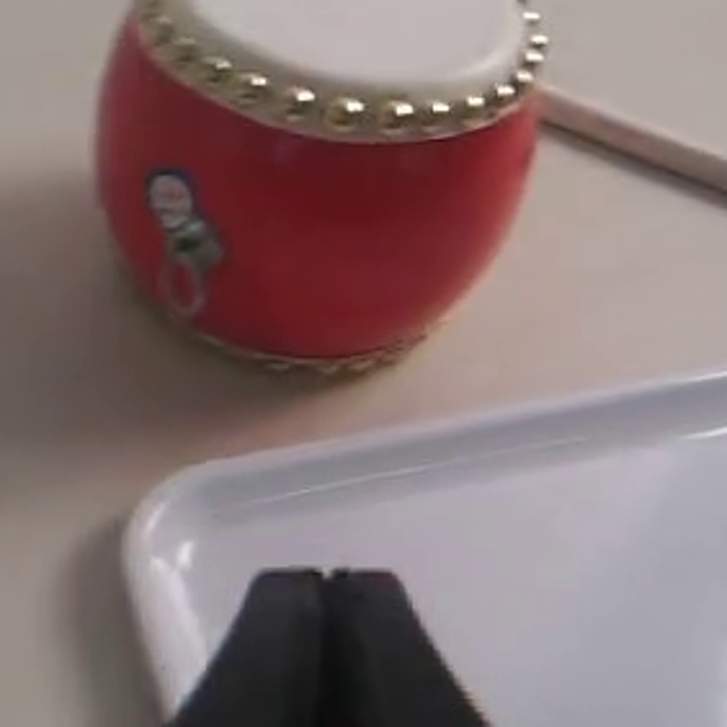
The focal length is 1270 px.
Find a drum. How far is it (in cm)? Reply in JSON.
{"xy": [315, 137], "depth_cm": 33.9}
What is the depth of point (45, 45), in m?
0.529
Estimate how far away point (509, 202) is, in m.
0.387
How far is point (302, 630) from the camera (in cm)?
10.1
